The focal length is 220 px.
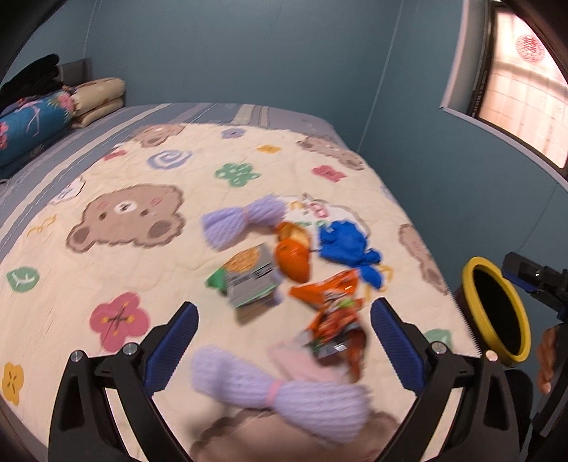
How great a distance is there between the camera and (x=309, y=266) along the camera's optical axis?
284mm

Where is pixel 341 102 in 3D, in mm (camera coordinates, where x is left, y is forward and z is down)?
(-437, 1377, -1061)

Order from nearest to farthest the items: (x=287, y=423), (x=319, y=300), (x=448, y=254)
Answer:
(x=287, y=423) < (x=319, y=300) < (x=448, y=254)

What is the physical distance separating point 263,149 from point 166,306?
0.48 metres

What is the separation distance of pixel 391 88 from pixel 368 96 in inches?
9.71

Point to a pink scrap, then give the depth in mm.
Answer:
[298, 359], 198 mm

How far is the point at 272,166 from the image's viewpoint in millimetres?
496

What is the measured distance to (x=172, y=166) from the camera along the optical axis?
1.424ft

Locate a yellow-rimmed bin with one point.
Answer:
[472,281]

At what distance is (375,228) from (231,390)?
35.6cm

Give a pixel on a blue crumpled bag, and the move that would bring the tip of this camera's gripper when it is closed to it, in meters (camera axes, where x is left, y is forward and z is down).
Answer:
(348, 245), offset (-0.095, 0.182, -0.029)

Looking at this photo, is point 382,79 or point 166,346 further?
point 382,79

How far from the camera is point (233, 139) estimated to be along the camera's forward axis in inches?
22.77

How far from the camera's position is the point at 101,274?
8.54 inches

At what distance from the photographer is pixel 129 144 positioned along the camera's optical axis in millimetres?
504

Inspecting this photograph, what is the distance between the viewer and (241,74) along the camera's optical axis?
1233 millimetres

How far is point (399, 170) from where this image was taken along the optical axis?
42.09 inches

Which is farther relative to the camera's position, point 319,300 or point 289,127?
point 289,127

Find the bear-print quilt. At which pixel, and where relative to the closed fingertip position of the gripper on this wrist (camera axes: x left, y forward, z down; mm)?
(107,199), offset (349, 190, -118)

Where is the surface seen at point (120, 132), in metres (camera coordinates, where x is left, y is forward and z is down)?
(0.770, 0.715, -0.513)

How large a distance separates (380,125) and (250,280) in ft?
5.08

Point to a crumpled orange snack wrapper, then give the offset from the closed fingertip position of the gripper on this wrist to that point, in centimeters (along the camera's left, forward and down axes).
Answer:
(334,313), offset (-4.3, 4.5, 2.6)
